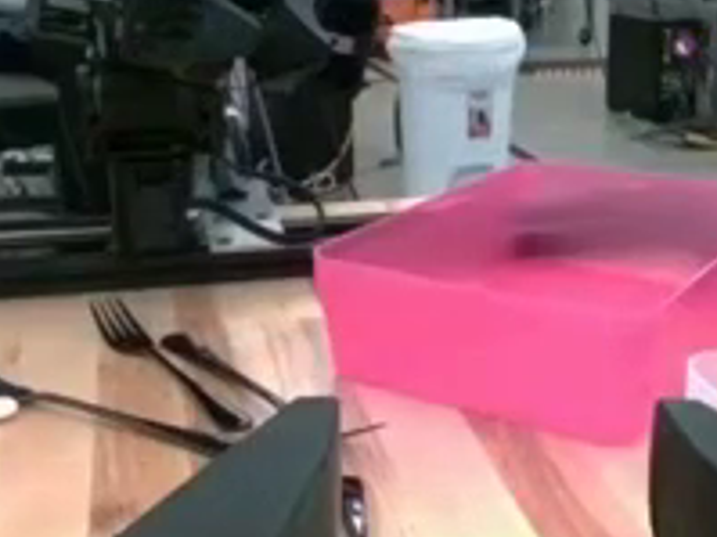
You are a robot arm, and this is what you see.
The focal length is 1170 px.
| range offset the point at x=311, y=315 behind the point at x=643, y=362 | 184 mm |
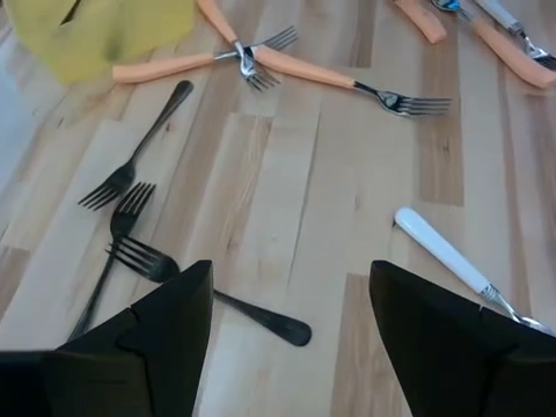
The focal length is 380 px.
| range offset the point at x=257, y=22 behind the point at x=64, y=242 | 126 mm |
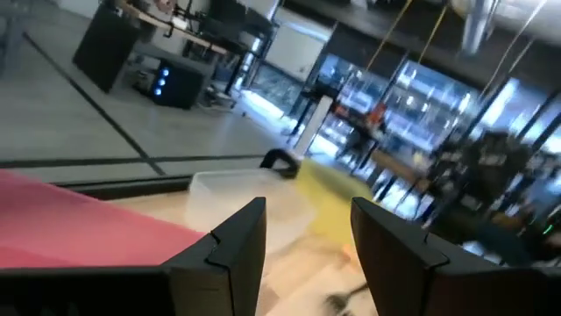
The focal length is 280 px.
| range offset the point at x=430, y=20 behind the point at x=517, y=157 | 3625 mm |
